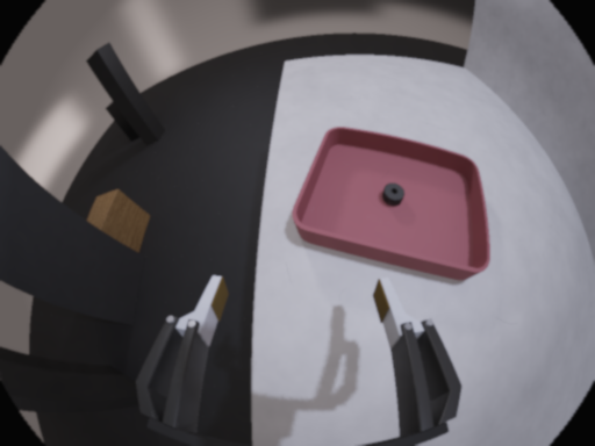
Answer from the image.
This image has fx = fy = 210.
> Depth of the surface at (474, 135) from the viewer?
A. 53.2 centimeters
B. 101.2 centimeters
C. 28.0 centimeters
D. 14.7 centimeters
C
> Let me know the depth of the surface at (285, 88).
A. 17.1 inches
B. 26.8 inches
A
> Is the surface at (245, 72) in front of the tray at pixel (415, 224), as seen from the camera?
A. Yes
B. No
B
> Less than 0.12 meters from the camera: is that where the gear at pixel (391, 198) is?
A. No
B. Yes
A
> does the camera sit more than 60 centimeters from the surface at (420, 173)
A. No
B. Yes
A
